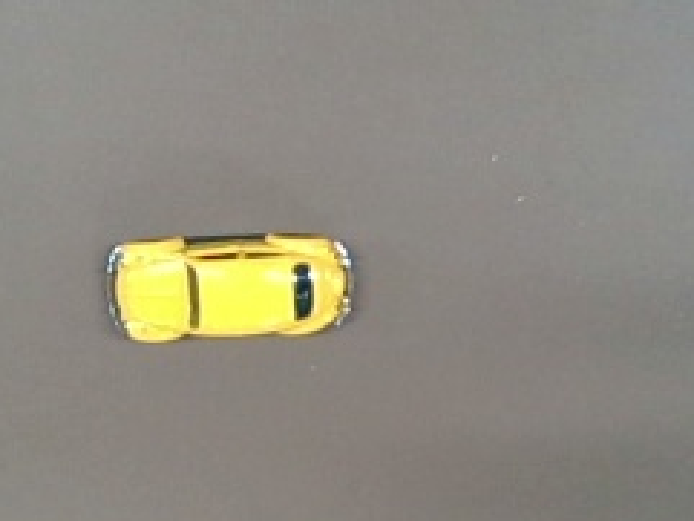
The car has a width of 4.3 centimeters.
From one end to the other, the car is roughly 11.3 centimeters.
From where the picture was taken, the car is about 49.7 centimeters away.
